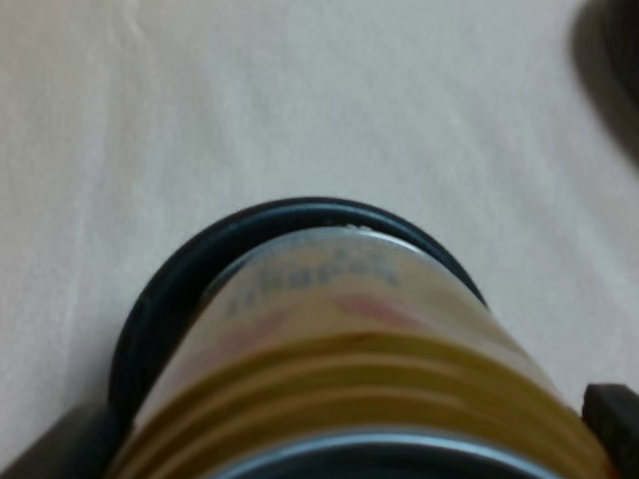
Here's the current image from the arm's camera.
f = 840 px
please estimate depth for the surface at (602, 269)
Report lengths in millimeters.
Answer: Approx. 298 millimeters.
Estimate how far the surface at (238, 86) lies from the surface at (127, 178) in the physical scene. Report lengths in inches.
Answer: Approx. 1.8 inches.
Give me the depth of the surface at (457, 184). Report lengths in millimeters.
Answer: Approx. 289 millimeters.
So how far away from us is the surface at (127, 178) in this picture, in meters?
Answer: Approx. 0.271 meters.
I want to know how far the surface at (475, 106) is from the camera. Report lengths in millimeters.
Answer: Approx. 291 millimeters.
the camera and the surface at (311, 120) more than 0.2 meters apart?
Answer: Yes.
